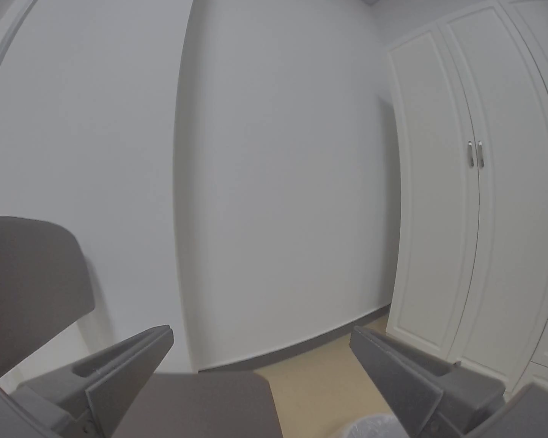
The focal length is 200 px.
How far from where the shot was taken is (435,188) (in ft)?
2.550

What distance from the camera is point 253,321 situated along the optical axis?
804 millimetres

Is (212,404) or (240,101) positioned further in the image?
(240,101)

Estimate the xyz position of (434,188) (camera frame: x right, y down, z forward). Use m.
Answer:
(0.757, -0.153, 0.781)

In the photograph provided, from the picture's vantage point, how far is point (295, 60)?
0.857 meters

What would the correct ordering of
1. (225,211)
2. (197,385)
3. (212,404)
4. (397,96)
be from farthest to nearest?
(397,96) > (225,211) > (197,385) > (212,404)

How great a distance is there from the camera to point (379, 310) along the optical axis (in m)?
1.251

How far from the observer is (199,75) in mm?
659

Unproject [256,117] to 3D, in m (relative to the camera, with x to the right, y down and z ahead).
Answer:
(-0.067, -0.427, 0.778)

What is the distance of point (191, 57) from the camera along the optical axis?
63.7 centimetres

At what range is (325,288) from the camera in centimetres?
98.3

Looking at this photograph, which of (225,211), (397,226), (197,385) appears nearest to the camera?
(197,385)

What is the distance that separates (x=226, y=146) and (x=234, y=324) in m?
0.736

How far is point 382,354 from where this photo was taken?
6.4 cm

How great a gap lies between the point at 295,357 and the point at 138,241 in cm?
99.5

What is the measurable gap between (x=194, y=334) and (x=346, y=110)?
135.6 cm

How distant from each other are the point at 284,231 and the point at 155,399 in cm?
73.0

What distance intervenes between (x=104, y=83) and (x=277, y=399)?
3.923 feet

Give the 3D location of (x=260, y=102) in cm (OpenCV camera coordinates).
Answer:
(-5.3, -50.5, 78.1)

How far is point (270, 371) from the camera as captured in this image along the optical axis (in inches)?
32.18

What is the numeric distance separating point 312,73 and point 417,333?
4.814 feet

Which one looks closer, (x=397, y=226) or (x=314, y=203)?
(x=314, y=203)
